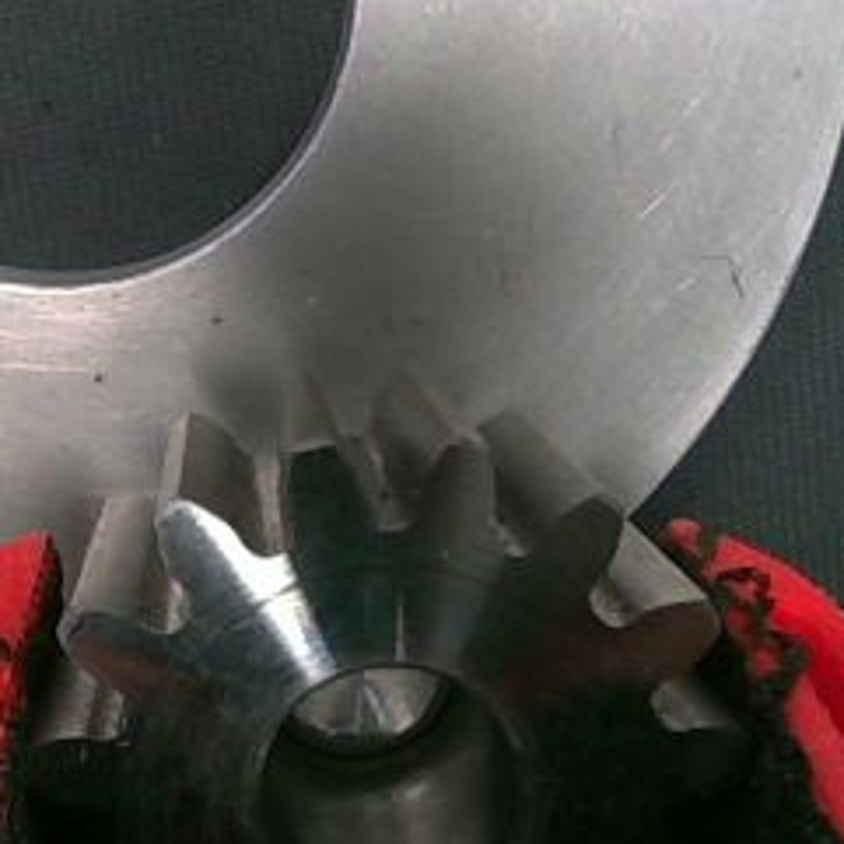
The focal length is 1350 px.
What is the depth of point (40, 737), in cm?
7.6
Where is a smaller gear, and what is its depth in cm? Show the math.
Location: (376, 730)
Edge pixels: (75, 659), (655, 833)
Size in the image = √((655 - 75)² + (833 - 659)²) = 606 px
Actual size ≈ 3.5 cm
Distance from the camera = focal length · actual size / size in the image = 1350 · 3.5 / 606 = 7.8 cm
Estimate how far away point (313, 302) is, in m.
0.117
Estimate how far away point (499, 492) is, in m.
0.083
